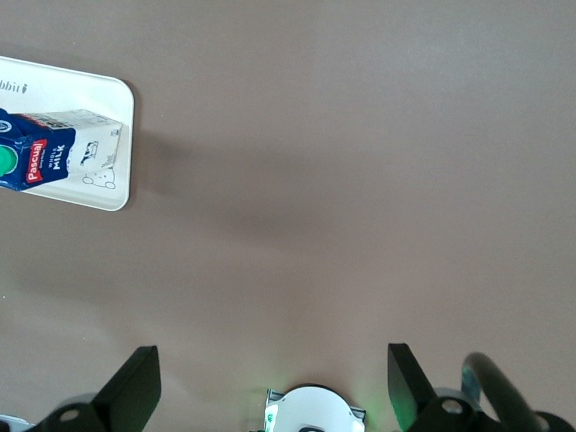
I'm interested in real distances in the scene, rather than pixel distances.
The segment joining the spot at pixel [139, 356] and the spot at pixel [24, 253] has a length of 74.1 centimeters.
The segment joining the spot at pixel [528, 118] and the spot at pixel [507, 103] has a length of 3.7 centimeters.
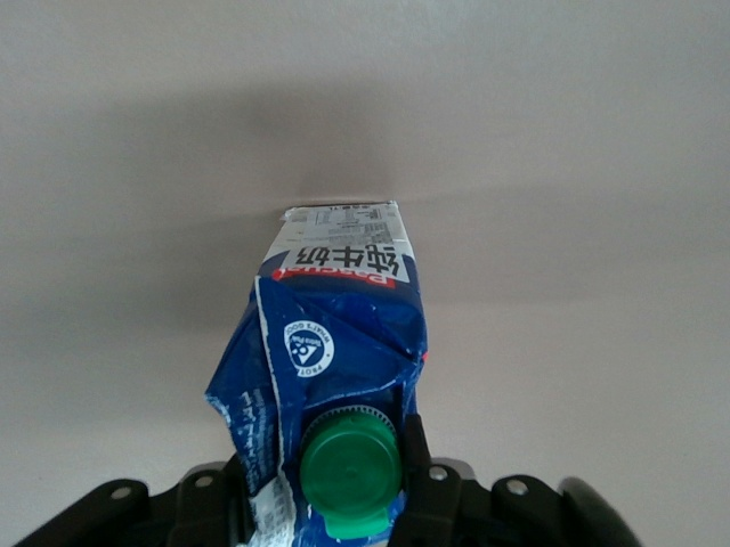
The segment joining the spot at pixel [713, 475] and the spot at pixel [453, 456] has a length of 26.6 centimeters.
The segment joining the spot at pixel [151, 104] and the spot at pixel [684, 507] has a length of 60.8 centimeters.
